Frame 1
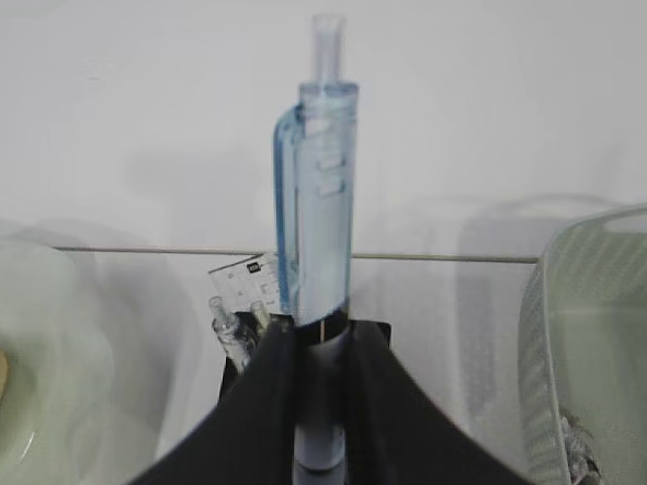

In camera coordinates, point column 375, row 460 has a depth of 8.0 cm.
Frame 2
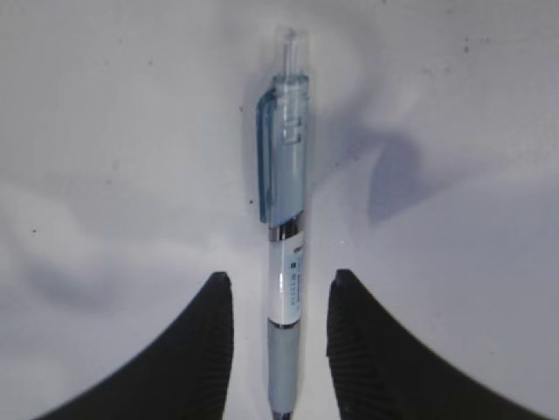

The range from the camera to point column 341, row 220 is 14.5 cm.
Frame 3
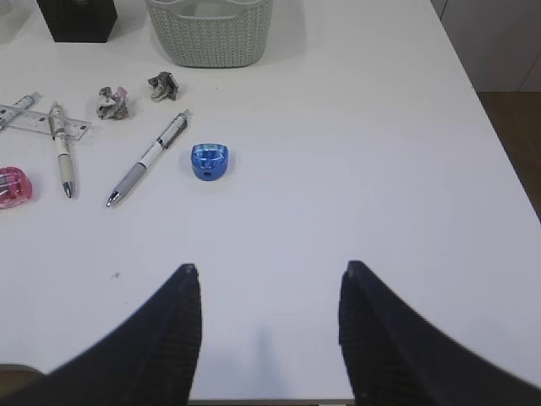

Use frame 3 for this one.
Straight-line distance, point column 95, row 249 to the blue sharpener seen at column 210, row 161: 13.3 cm.
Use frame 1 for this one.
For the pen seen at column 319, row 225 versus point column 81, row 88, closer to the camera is the pen seen at column 319, row 225.
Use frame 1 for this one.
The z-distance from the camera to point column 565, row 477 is 22.2 cm.
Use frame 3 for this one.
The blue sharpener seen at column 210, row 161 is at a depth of 41.6 cm.
